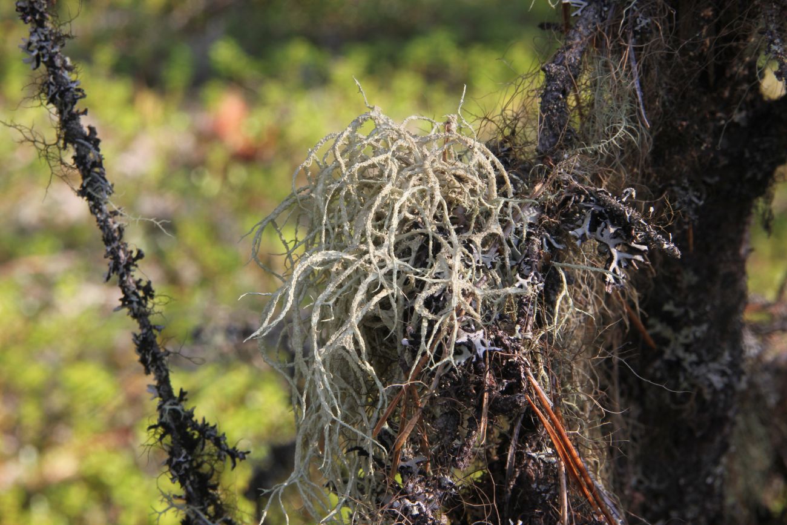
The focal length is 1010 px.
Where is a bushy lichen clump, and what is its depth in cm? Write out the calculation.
Pixel: (386, 280)
Endpoints: (307, 507), (449, 117)
Apparent size = sqrt((449 - 307)**2 + (507 - 117)**2) = 415 px
Real size ~ 12.0 cm
Depth = focal length * real size / apparent size = 1010 * 12.0 / 415 = 29.2 cm
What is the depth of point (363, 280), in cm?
28.6
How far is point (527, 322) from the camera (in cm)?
28.6
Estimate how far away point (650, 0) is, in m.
0.32
